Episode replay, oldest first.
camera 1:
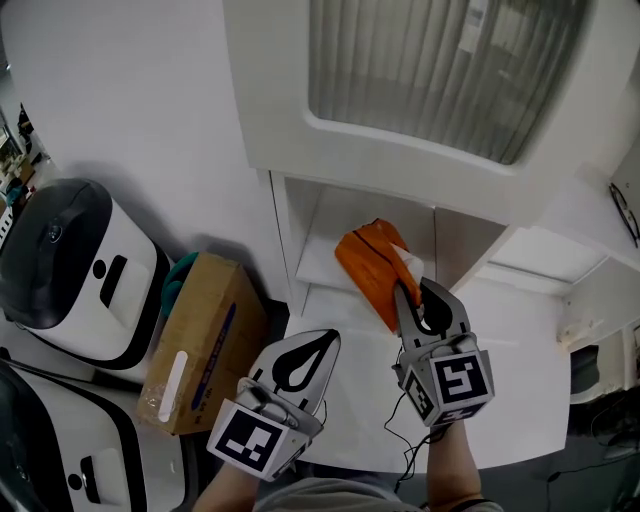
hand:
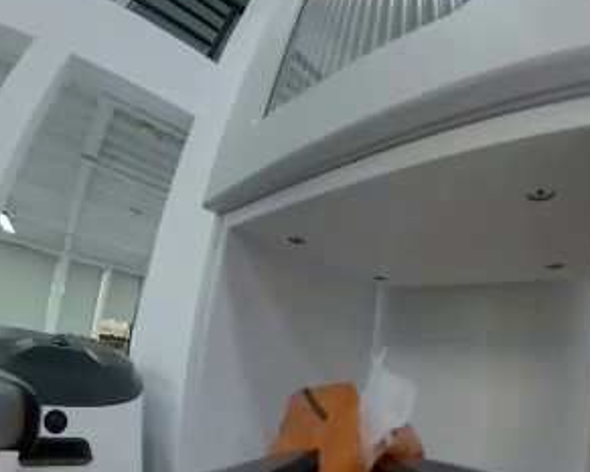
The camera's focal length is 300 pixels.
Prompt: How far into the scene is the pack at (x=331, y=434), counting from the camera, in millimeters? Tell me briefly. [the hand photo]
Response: Maybe 92 mm.

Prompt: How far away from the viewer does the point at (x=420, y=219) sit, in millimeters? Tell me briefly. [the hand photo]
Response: I'd estimate 192 mm.

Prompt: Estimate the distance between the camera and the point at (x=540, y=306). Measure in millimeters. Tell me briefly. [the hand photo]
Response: Depth: 232 mm.

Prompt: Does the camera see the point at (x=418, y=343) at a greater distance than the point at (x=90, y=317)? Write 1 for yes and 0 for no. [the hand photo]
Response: 0

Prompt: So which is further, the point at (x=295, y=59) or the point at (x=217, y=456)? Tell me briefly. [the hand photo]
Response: The point at (x=295, y=59) is more distant.

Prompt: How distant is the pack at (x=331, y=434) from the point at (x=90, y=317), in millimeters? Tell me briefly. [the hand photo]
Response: They're about 5785 mm apart.

